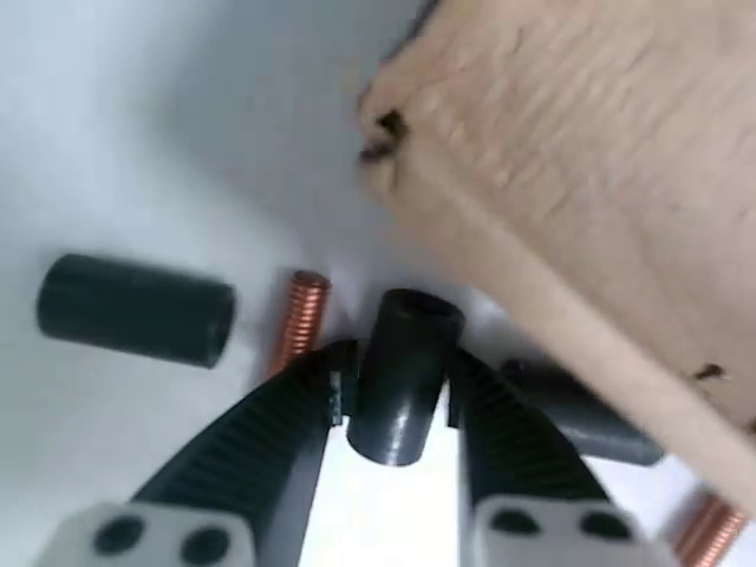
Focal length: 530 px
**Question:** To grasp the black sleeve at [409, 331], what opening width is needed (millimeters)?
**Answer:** About 17 millimeters

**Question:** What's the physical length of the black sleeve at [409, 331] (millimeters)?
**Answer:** About 36 millimeters

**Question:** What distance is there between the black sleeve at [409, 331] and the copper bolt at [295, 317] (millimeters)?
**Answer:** About 23 millimeters

